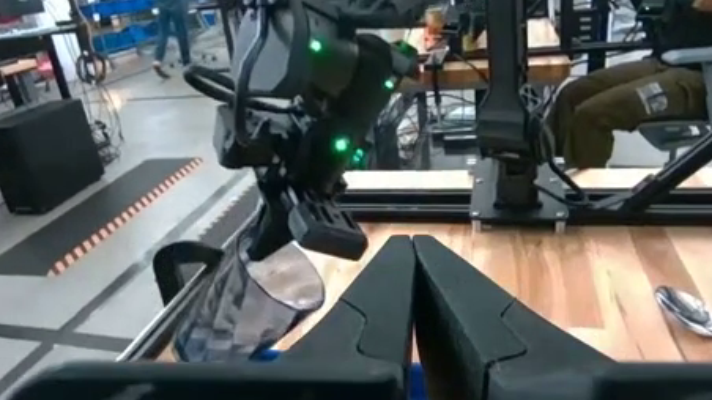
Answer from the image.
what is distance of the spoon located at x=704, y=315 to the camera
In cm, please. ~47.9 cm.
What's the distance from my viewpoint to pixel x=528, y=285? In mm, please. ~574 mm.
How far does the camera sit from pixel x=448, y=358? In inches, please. ~3.0 in.
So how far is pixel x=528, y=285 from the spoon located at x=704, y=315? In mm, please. ~168 mm.
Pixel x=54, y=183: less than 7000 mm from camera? Yes.
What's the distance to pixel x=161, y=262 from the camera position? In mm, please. ~675 mm.
